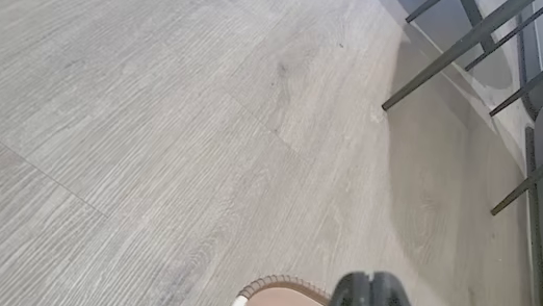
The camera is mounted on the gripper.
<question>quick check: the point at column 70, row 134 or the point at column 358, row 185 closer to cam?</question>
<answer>the point at column 70, row 134</answer>
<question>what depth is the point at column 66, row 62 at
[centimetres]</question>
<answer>69.8 centimetres</answer>
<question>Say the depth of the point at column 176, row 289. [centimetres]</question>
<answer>59.2 centimetres</answer>
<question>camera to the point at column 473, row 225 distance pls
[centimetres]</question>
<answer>106.5 centimetres</answer>
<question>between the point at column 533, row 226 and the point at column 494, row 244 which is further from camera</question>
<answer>the point at column 533, row 226</answer>
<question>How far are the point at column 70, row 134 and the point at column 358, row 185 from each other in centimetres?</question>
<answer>46.3 centimetres</answer>
